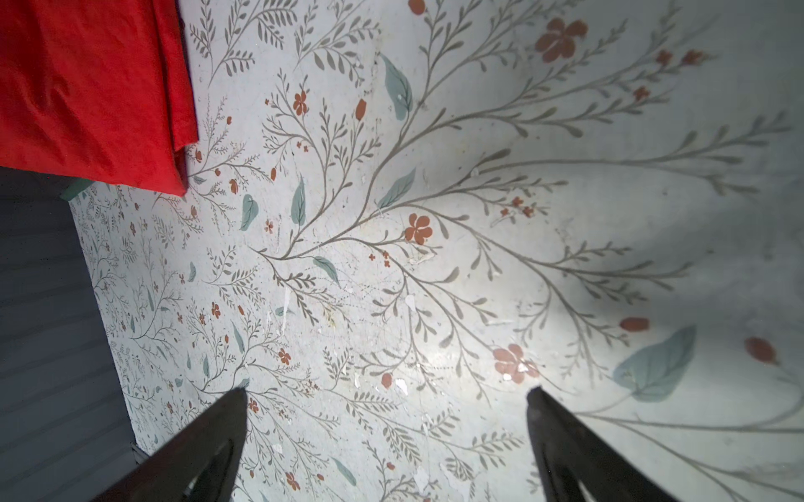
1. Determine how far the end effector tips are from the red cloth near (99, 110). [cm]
38.2
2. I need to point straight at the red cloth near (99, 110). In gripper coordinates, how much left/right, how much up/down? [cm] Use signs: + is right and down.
[-28.3, -7.4]
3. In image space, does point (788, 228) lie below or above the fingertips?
above
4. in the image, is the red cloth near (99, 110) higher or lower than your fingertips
higher
